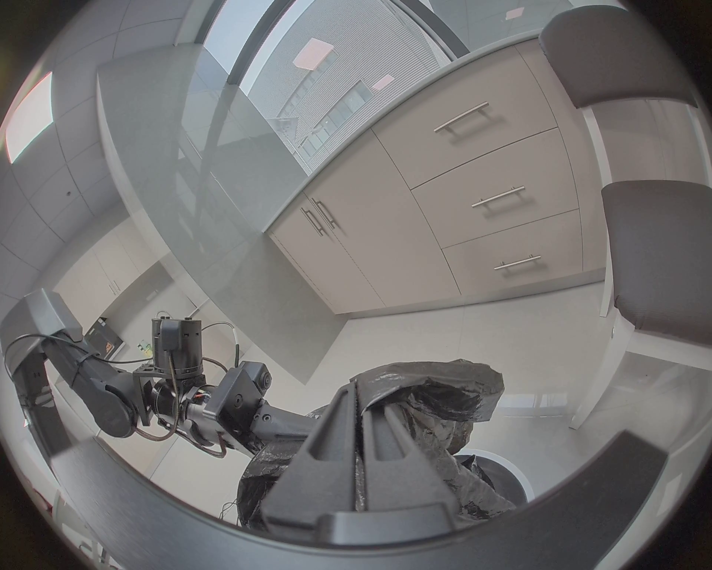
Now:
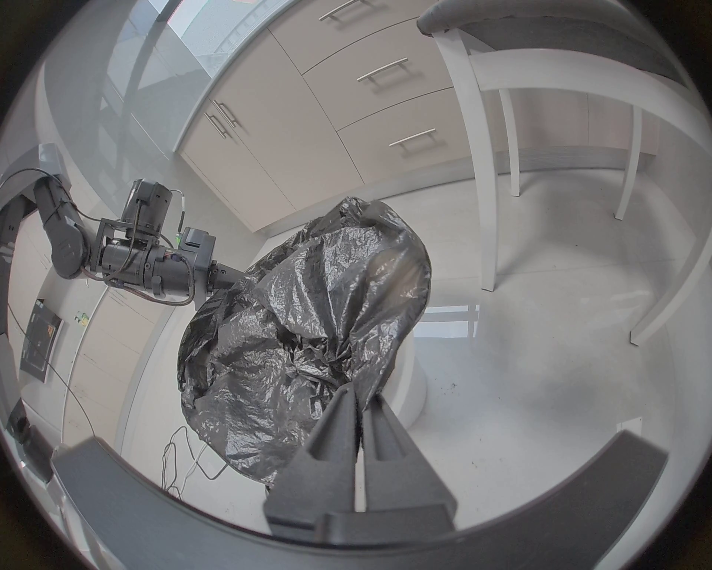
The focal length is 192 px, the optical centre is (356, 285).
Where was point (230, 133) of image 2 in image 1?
[326, 231]
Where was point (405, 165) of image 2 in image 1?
[505, 283]
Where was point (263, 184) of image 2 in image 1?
[355, 280]
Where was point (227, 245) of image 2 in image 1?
[311, 327]
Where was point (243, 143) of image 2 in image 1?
[339, 243]
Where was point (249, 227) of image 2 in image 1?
[332, 310]
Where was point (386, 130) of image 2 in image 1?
[492, 252]
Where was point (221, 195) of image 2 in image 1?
[309, 279]
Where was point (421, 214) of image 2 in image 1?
[518, 335]
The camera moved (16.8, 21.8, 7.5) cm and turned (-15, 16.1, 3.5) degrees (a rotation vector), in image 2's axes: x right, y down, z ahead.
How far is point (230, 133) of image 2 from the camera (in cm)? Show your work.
Match in image 1: (326, 231)
Lens distortion: too large to triangulate
Depth ~ 57.1 cm
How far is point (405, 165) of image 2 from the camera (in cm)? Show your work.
Match in image 1: (505, 283)
Lens distortion: too large to triangulate
Depth ~ 58.8 cm
